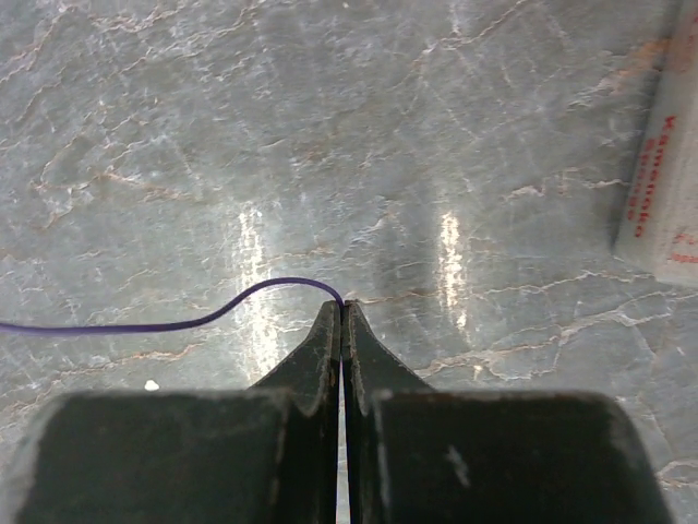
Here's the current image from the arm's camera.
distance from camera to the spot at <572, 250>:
17.5 cm
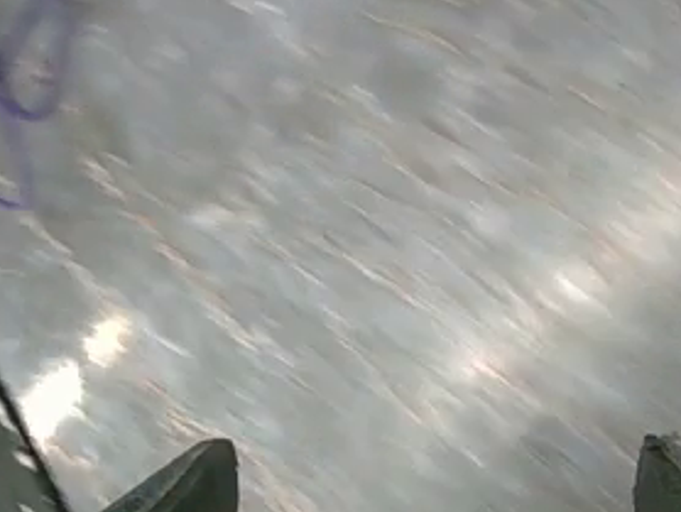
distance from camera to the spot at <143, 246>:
24.7 cm
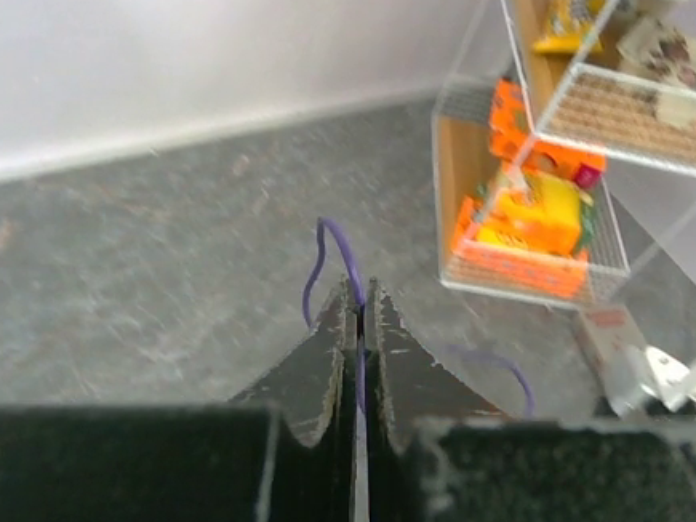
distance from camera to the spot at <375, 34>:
83.0 cm
